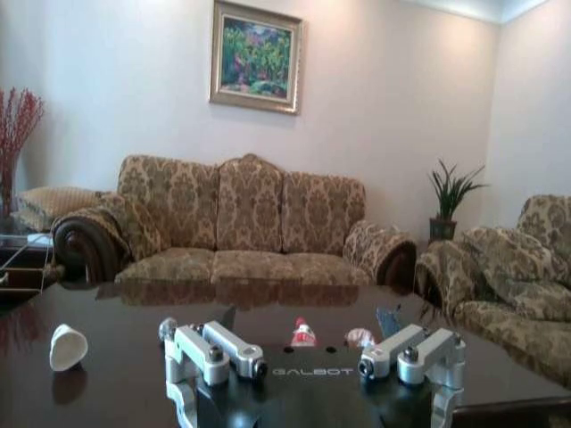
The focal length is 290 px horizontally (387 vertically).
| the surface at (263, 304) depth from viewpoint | 123 cm |
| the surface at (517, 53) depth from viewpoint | 295 cm |
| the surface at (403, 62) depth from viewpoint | 296 cm |
